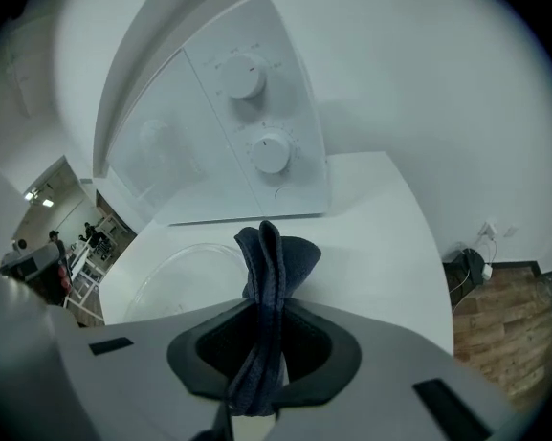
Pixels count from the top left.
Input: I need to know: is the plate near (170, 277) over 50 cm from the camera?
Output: no
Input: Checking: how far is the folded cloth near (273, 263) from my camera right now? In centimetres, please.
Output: 9.6 cm, roughly.
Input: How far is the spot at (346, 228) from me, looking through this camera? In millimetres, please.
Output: It's roughly 187 mm from the lens.
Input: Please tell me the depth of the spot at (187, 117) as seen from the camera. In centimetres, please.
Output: Estimated at 13.7 cm.
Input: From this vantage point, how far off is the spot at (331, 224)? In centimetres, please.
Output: About 20.0 cm.
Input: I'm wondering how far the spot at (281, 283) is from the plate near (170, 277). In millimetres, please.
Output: About 230 mm apart.
